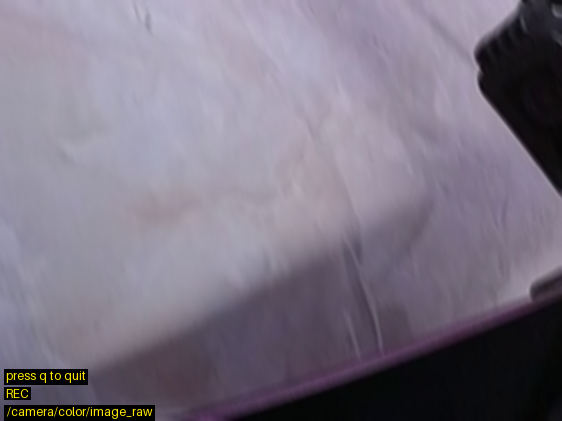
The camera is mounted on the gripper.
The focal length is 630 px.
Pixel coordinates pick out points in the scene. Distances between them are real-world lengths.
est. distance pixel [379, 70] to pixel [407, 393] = 5.4 in.
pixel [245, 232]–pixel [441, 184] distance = 4.4 in.
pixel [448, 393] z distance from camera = 4.8 in.
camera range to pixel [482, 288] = 9.6 in.
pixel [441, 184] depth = 9.3 in.
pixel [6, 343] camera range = 3.9 in.
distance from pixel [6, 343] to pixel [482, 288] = 7.6 in.
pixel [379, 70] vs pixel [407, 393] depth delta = 4.2 in.
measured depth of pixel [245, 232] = 5.9 in.
